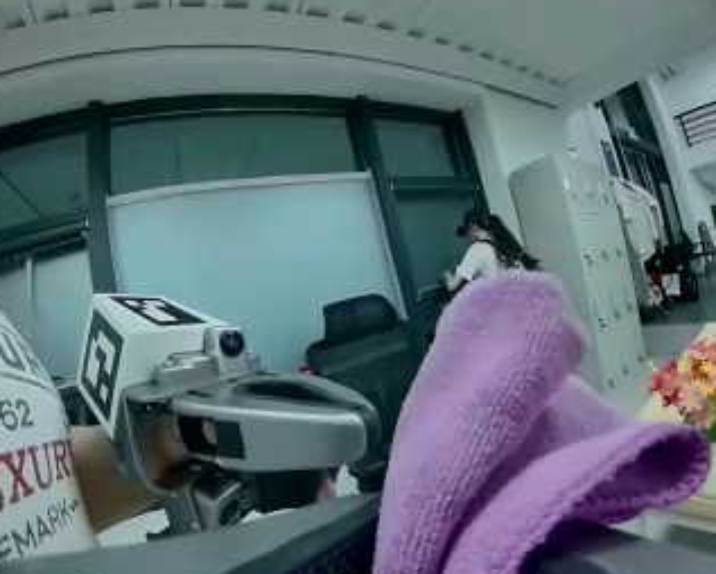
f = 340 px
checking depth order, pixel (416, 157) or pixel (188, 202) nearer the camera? pixel (188, 202)
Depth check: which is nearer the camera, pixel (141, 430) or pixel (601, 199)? pixel (141, 430)
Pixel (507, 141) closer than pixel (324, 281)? no
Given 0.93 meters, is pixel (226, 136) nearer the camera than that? no
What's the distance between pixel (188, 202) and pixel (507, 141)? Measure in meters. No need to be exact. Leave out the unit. 2.4
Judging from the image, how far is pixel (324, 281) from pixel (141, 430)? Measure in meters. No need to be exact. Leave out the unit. 2.1
